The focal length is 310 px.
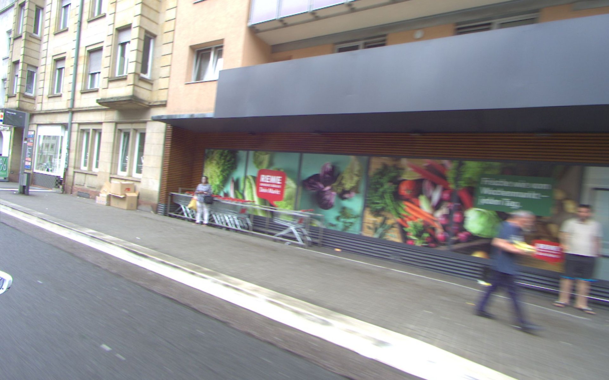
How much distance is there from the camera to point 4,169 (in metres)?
19.3

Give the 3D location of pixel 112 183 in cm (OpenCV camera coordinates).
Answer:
(-743, -55, 1203)

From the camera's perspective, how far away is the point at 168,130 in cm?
1137

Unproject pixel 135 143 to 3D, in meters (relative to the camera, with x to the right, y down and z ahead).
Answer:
(-6.95, -2.15, 12.79)

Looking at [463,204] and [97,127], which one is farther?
[97,127]

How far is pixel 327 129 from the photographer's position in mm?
8684

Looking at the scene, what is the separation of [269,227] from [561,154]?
7492 millimetres

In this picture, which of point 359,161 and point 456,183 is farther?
point 359,161

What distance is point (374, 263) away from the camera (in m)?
7.66

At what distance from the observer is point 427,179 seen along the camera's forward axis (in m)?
7.58

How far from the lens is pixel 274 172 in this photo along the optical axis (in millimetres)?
10027

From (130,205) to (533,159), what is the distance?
41.4 feet

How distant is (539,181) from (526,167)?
37cm

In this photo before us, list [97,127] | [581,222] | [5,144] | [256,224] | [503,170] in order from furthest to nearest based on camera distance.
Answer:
[5,144] → [97,127] → [256,224] → [503,170] → [581,222]

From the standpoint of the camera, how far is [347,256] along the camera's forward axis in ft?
27.0

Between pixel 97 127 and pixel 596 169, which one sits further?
pixel 97 127

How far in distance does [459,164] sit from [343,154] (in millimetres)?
2923

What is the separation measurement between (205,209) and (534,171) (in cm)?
870

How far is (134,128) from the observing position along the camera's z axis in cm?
1257

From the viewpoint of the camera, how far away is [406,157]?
7.84m

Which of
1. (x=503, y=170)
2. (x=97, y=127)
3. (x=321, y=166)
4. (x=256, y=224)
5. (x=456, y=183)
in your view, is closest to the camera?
(x=503, y=170)

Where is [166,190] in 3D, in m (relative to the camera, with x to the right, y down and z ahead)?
(-5.03, -0.29, 11.26)

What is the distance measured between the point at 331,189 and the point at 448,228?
3.20m
